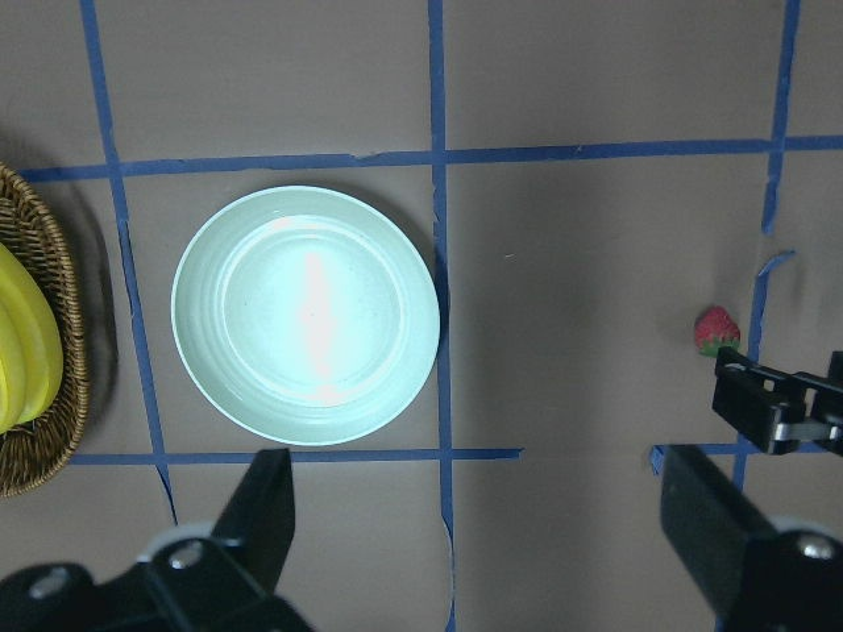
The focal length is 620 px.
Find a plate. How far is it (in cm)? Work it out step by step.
Location: (306, 310)
Opposite edges: (209, 220), (400, 412)
Apparent size = √((400 − 209)² + (412 − 220)²) = 271 px
Physical size ≈ 19.9 cm
Depth = focal length × physical size ÷ apparent size = 620 × 19.9 ÷ 271 = 45.5 cm
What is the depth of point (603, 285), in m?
0.464
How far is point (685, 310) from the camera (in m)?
0.467
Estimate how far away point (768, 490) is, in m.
0.507
